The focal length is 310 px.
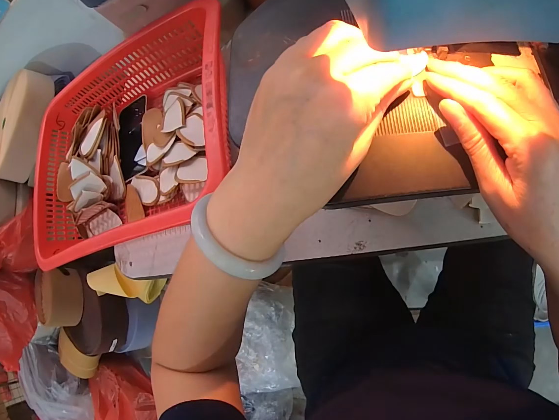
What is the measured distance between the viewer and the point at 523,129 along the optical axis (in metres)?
0.120

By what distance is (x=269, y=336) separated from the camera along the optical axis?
77.2 centimetres

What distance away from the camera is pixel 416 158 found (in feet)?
0.594

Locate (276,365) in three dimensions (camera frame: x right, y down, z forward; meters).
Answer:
(-0.024, 0.432, 0.782)

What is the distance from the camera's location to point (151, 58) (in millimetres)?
422

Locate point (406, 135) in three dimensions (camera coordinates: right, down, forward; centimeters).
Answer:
(8.1, -5.1, 18.5)

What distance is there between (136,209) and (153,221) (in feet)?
0.586

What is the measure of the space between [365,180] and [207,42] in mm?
264

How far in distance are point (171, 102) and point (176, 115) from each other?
0.177 ft

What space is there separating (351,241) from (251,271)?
0.209 meters

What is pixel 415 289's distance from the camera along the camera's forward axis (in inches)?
39.23

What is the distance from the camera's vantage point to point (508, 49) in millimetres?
168

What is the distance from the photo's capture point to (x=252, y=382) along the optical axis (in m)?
0.788

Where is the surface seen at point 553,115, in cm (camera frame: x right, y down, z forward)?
(15.7, -6.5, 12.1)

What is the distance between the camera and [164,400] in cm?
22.0

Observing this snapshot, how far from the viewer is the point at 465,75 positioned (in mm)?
155
